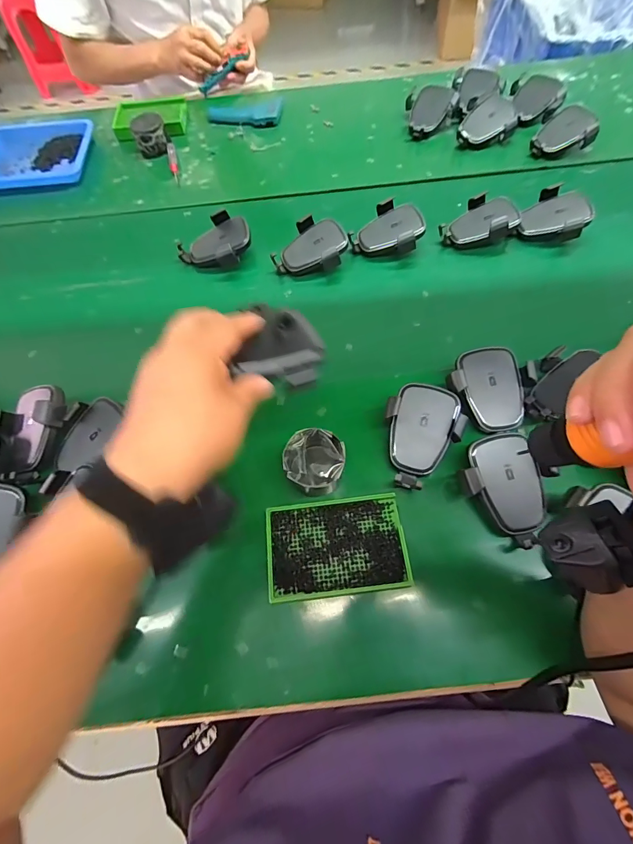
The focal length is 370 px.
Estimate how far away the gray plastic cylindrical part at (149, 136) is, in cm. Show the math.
Opposite edges: (142, 113), (157, 157)
Actual span ≈ 9.2 cm
Span in the image = sqrt((157 - 142)^2 + (157 - 113)^2) = 46 px
Distance from the camera = focal length * actual span / span in the image = 370 * 9.2 / 46 = 74.0 cm
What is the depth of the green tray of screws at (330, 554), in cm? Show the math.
Opposite edges: (267, 557), (405, 540)
Actual span ≈ 14.0 cm
Span in the image = sqrt((405 - 267)^2 + (557 - 540)^2) = 139 px
Distance from the camera = focal length * actual span / span in the image = 370 * 14.0 / 139 = 37.3 cm
